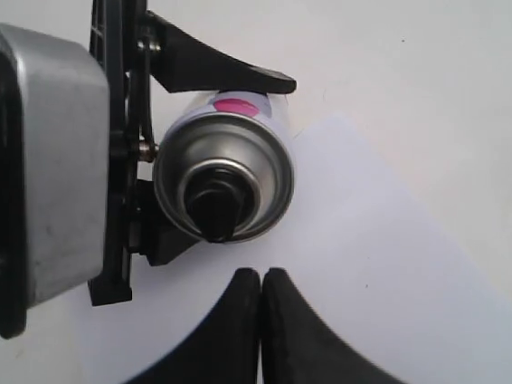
Is the can within a radius of 4 cm around the gripper fingertips?
=> No.
